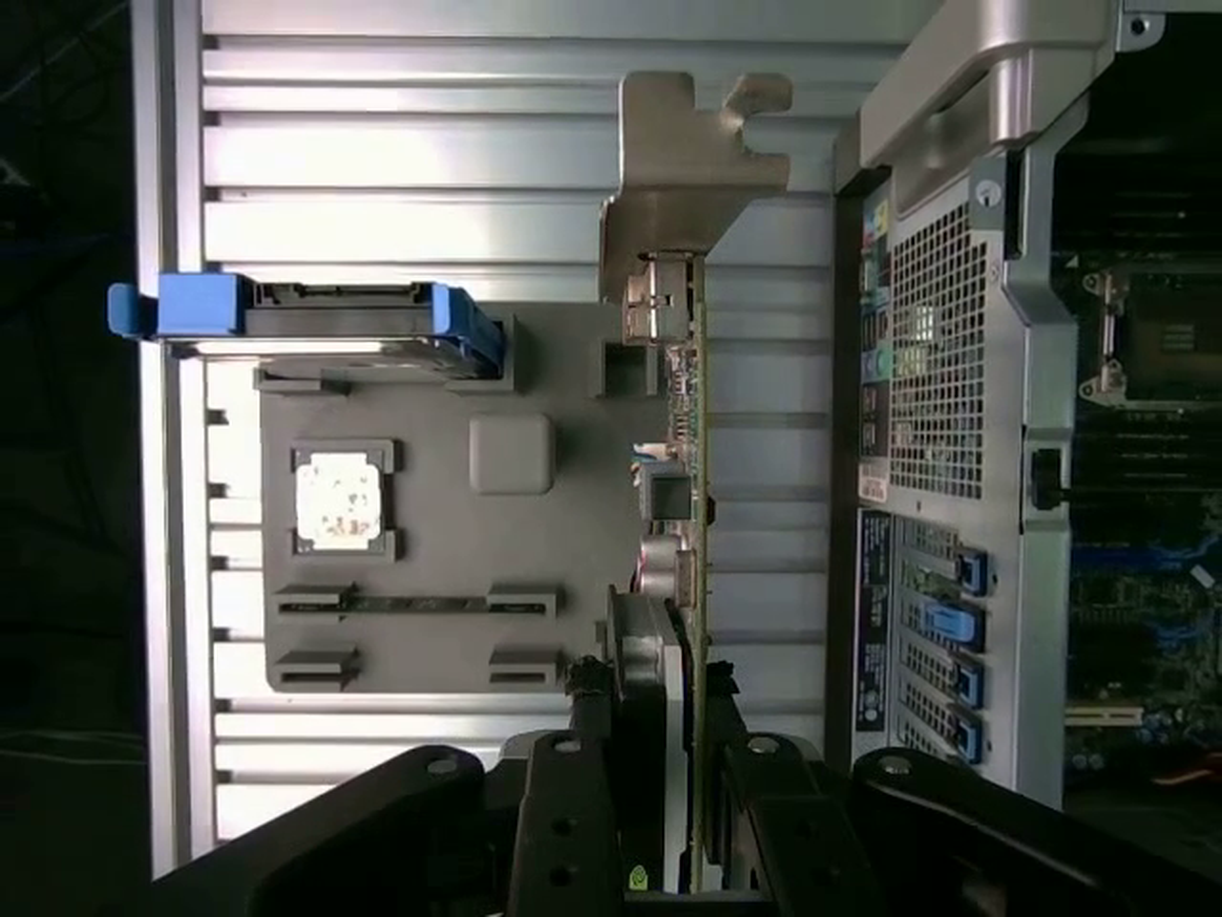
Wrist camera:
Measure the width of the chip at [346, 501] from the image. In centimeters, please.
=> It measures about 4.5 centimeters.
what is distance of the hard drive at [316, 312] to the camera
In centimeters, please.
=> Depth: 25.2 centimeters.
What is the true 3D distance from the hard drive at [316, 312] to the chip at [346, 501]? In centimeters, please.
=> roughly 15.7 centimeters
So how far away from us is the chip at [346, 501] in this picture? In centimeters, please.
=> Its depth is about 38.8 centimeters.
